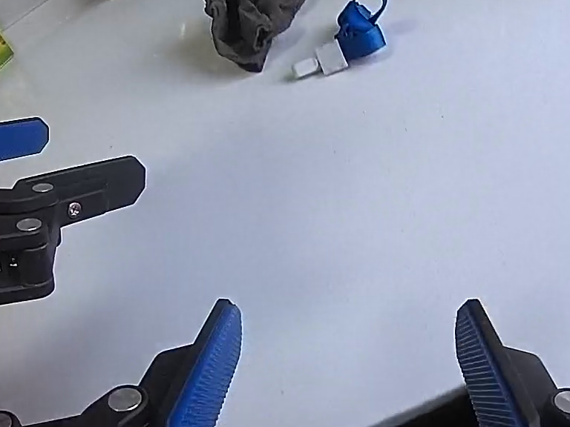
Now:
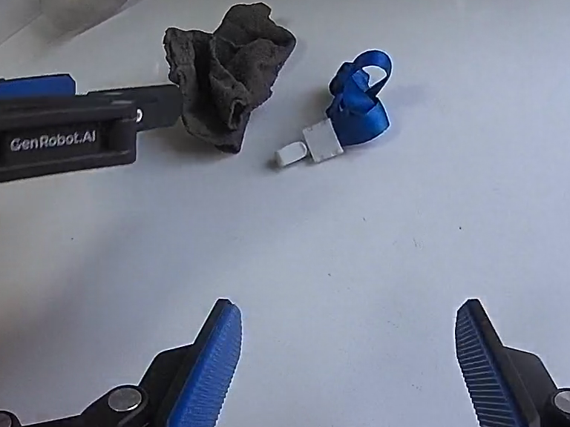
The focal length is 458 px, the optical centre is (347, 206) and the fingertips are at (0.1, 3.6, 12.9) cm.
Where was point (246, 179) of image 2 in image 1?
[266, 91]
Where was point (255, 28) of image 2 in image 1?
out of view
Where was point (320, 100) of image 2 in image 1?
[330, 31]
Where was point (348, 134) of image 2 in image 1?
[352, 50]
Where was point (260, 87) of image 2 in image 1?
[280, 20]
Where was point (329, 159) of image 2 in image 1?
[336, 72]
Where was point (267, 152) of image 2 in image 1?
[285, 68]
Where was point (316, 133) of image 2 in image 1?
[326, 51]
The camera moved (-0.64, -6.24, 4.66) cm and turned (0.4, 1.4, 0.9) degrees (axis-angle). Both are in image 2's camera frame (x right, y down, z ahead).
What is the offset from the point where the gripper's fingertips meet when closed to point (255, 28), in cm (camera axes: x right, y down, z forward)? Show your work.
Match in image 1: out of view, so can't triangulate
Depth ≈ 30.3 cm
Right of the camera ≈ -6.6 cm
Down from the camera ≈ -12.7 cm
From the fingertips = (right, down, depth) − fingertips = (-6.6, -12.7, 30.3) − (0.1, 3.6, 12.9) = (-6.7, -16.3, 17.4) cm
Would closing now pinch that exact spot? no
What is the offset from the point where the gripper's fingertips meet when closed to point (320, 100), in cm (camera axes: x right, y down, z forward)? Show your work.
Match in image 1: (330, 31)
Lens distortion: too large to triangulate
Depth ≈ 28.2 cm
Right of the camera ≈ -1.7 cm
Down from the camera ≈ -6.7 cm
From the fingertips = (right, down, depth) − fingertips = (-1.7, -6.7, 28.2) − (0.1, 3.6, 12.9) = (-1.8, -10.3, 15.3) cm
Would closing now pinch that exact spot? no
